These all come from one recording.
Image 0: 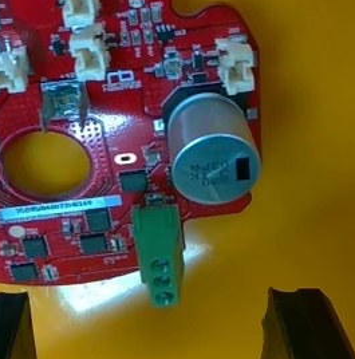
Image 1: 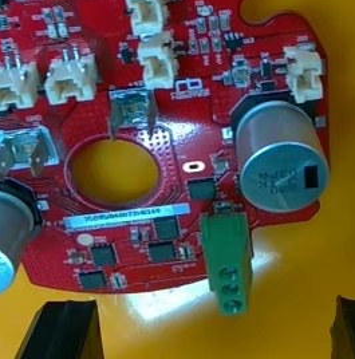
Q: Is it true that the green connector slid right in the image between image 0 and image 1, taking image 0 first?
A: yes
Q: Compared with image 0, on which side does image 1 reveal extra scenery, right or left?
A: left
